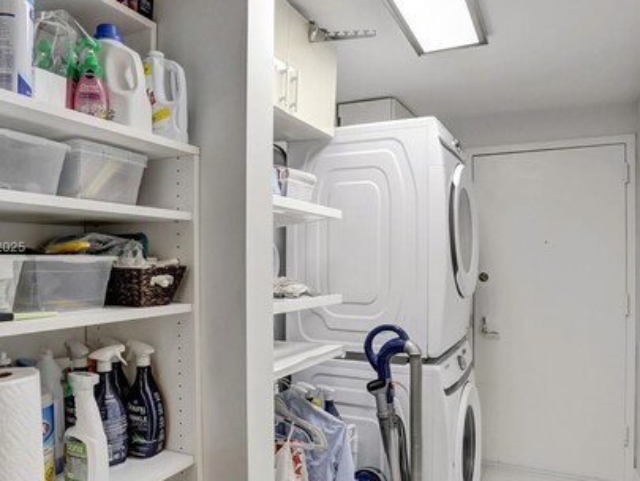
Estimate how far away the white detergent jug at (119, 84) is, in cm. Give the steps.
Edge pixels: (114, 25), (132, 127)
True size ≈ 21.0 cm
Size in the image = sqrt((132 - 114)^2 + (127 - 25)^2) = 104 px
Focal length ≈ 490 px
Distance = focal length * true size / size in the image = 490 * 21.0 / 104 = 98.9 cm
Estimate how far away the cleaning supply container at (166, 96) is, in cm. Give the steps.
Edge pixels: (162, 52), (174, 140)
True size ≈ 19.4 cm
Size in the image = sqrt((174 - 162)^2 + (140 - 52)^2) = 89 px
Distance = focal length * true size / size in the image = 490 * 19.4 / 89 = 106.8 cm
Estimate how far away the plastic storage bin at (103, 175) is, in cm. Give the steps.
Edge pixels: (62, 166), (141, 181)
True size ≈ 16.3 cm
Size in the image = sqrt((141 - 62)^2 + (181 - 166)^2) = 80 px
Distance = focal length * true size / size in the image = 490 * 16.3 / 80 = 99.8 cm
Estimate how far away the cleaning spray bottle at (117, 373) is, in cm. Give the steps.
Edge pixels: (104, 341), (125, 401)
True size ≈ 14.8 cm
Size in the image = sqrt((125 - 104)^2 + (401 - 341)^2) = 64 px
Distance = focal length * true size / size in the image = 490 * 14.8 / 64 = 113.3 cm
